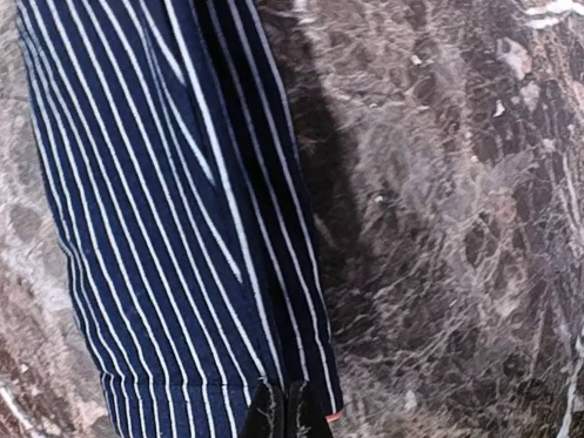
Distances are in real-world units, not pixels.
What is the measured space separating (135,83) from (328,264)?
0.302 ft

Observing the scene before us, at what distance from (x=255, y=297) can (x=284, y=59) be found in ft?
0.26

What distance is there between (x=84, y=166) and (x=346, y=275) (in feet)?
0.34

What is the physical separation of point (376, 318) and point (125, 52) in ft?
0.43

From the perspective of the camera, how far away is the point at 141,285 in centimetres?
13.7

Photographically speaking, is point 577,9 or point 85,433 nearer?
point 577,9

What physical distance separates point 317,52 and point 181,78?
1.84 inches

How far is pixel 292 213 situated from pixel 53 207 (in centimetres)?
9.1

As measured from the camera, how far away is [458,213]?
13.3cm

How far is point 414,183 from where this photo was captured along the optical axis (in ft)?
0.43

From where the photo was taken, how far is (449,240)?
135 mm

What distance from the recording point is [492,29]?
0.13 metres

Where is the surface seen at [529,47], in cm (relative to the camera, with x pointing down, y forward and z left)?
(-6.5, 12.6, -9.1)

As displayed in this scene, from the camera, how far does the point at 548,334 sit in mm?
138

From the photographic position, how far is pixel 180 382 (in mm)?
140

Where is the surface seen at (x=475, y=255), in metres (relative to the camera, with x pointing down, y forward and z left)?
(0.013, 0.135, -0.066)

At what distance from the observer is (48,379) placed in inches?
5.66

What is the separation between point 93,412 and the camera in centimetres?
14.5

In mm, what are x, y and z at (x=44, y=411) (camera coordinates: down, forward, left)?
(89, 146, 113)
